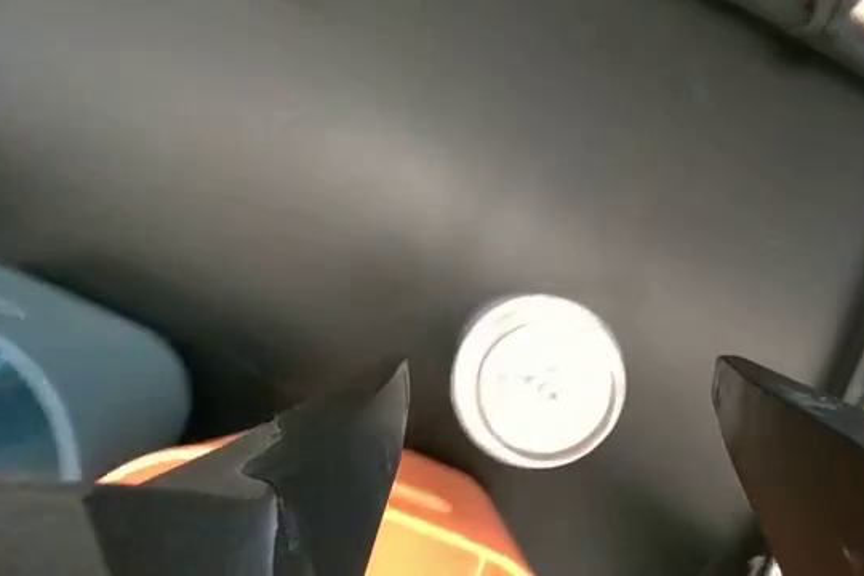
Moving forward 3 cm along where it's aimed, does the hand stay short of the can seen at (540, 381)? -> Yes.
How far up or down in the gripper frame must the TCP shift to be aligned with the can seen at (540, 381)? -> Down 4.1 cm.
